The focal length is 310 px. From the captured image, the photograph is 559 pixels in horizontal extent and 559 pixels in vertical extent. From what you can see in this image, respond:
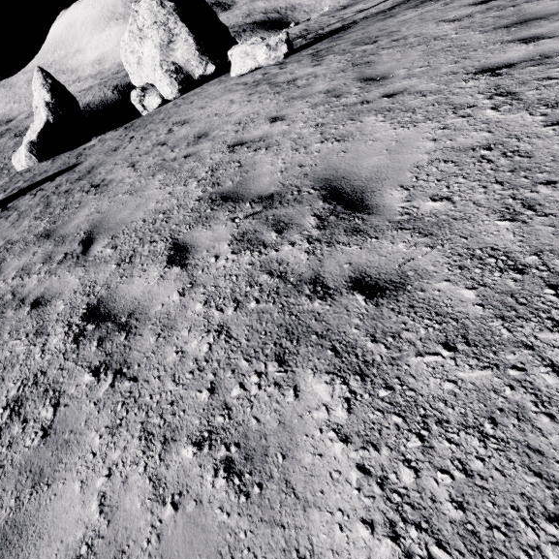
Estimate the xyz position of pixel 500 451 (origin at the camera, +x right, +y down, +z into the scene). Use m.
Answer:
(0.96, 0.75, 1.30)

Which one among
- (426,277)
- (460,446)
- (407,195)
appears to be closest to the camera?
(460,446)

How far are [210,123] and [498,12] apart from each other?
21.9 feet

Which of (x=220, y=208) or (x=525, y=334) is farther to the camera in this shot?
(x=220, y=208)

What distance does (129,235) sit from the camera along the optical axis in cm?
456

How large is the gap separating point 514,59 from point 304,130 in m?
2.97

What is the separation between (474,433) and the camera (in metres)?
1.38

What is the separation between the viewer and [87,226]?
561cm

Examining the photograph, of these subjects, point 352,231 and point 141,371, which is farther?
point 352,231

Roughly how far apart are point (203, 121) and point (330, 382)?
29.7 ft

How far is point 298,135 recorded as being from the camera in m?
5.08

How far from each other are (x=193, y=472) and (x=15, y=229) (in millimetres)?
8243

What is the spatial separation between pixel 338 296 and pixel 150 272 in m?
2.26

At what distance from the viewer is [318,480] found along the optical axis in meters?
1.48

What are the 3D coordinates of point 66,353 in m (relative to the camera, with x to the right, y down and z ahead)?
(-2.00, 0.69, 2.98)

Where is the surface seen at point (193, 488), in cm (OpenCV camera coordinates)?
(-46, 113, 166)

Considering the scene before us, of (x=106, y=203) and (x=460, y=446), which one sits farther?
(x=106, y=203)

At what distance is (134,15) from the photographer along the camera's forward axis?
65.1 feet

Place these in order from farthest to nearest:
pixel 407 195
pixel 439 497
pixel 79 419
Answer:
1. pixel 407 195
2. pixel 79 419
3. pixel 439 497

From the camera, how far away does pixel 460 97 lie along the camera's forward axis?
12.7 feet

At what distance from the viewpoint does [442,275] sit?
6.80 feet

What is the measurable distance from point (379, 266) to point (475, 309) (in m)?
0.72

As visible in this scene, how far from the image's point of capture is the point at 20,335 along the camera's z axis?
355cm
